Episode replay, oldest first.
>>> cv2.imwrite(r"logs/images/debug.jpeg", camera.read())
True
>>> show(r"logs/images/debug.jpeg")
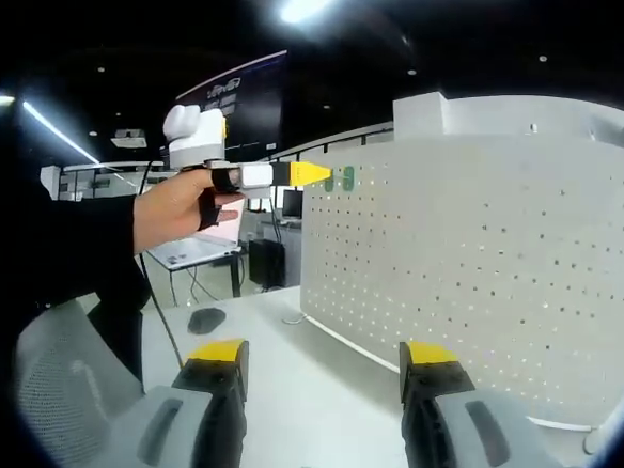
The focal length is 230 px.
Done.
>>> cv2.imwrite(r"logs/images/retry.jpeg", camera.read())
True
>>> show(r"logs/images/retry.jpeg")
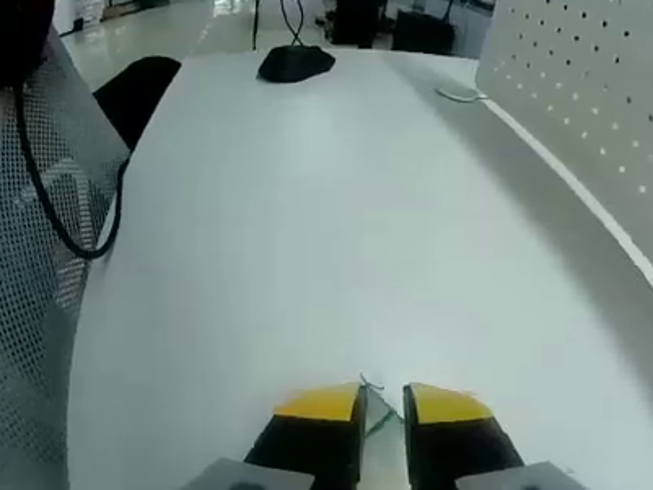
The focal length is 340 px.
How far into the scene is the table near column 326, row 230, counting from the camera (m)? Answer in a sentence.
Looking through the camera, the table near column 326, row 230 is about 0.205 m away.
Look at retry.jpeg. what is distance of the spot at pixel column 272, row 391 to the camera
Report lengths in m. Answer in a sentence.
The spot at pixel column 272, row 391 has a depth from the camera of 0.138 m.
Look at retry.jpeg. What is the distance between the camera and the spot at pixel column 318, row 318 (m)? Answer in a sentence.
The picture puts the spot at pixel column 318, row 318 at a depth of 0.164 m.
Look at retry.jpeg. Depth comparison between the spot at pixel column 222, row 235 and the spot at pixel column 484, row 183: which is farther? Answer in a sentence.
Of the spot at pixel column 222, row 235 and the spot at pixel column 484, row 183, the one farther from the camera is the spot at pixel column 484, row 183.
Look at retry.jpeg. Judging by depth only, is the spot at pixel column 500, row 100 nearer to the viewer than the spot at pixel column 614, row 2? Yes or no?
no
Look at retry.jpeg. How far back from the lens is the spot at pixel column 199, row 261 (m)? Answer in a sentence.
The depth of the spot at pixel column 199, row 261 is 0.185 m.
